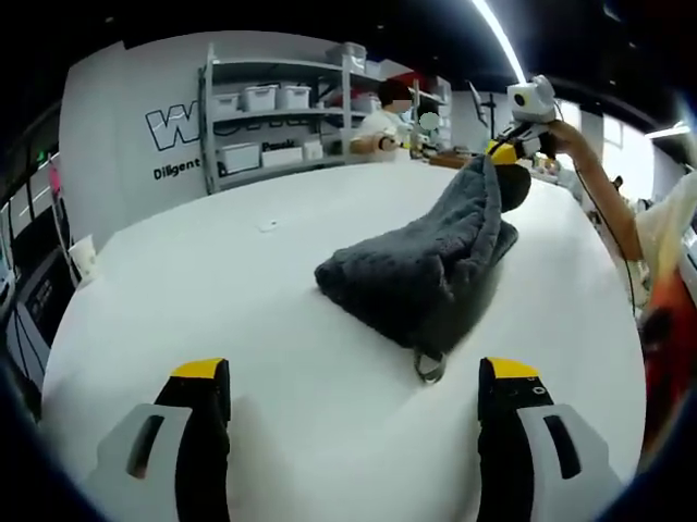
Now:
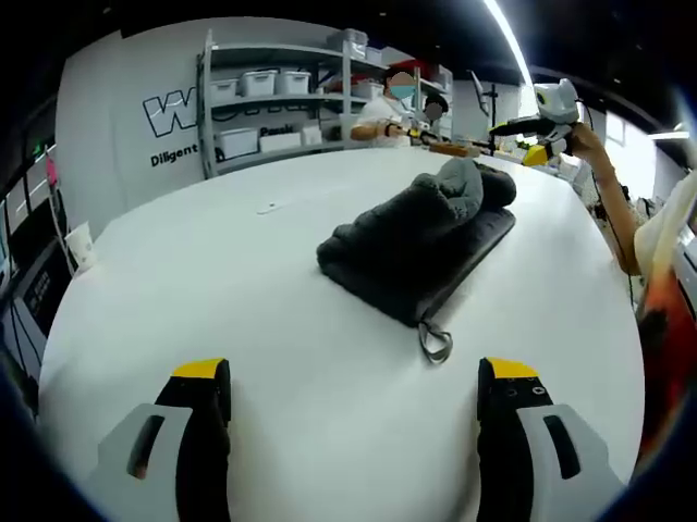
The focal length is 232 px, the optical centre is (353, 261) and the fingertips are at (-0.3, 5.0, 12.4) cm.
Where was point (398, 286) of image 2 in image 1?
[396, 305]
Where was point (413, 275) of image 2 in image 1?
[411, 295]
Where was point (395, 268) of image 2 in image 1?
[394, 288]
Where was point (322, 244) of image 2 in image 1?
[322, 264]
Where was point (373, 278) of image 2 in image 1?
[371, 299]
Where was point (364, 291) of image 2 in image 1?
[362, 312]
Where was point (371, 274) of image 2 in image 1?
[370, 295]
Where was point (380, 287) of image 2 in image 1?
[378, 308]
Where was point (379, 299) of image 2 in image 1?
[377, 319]
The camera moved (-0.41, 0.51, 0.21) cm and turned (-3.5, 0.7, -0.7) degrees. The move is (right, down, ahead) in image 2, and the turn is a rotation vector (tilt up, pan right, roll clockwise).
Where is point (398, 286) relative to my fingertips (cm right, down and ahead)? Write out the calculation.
Same point in image 1: (396, 305)
Lens distortion: small
With the camera's turn undone = (396, 305) rotated by (3.5, -0.7, 0.7) degrees = (392, 291)
Shift in x = 392 - 398 = -6 px, too small to triangulate
Depth ≈ 17.5 cm
Right of the camera = (x - centre x) * depth / focal length = (398 - 353) * 17.5 / 232 = 3.4 cm
Down from the camera = (y - centre y) * depth / focal length = (286 - 261) * 17.5 / 232 = 1.9 cm
Offset = (right, down, depth) - fingertips = (3.4, 1.9, 17.5) - (-0.3, 5.0, 12.4) = (3.7, -3.1, 5.1) cm
Between the fingers? no
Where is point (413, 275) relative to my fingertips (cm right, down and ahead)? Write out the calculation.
Same point in image 1: (411, 295)
Lens distortion: small
With the camera's turn undone = (411, 295) rotated by (3.5, -0.7, 0.7) degrees = (407, 281)
Shift in x = 407 - 413 = -6 px, too small to triangulate
Depth ≈ 18.6 cm
Right of the camera = (x - centre x) * depth / focal length = (413 - 353) * 18.6 / 232 = 4.8 cm
Down from the camera = (y - centre y) * depth / focal length = (275 - 261) * 18.6 / 232 = 1.1 cm
Offset = (right, down, depth) - fingertips = (4.8, 1.1, 18.6) - (-0.3, 5.0, 12.4) = (5.1, -3.9, 6.2) cm
Between the fingers? no
